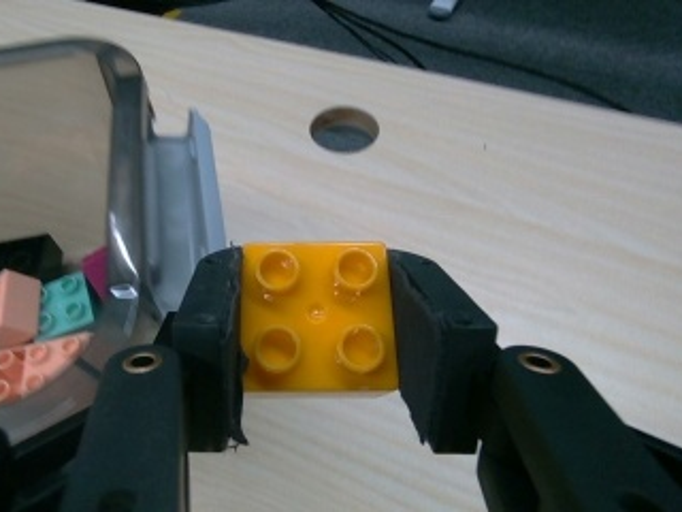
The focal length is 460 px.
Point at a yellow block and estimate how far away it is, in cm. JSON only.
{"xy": [316, 323], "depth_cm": 9.4}
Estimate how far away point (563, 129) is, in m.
0.32
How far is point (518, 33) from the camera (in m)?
1.41
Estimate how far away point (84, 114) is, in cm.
21.4
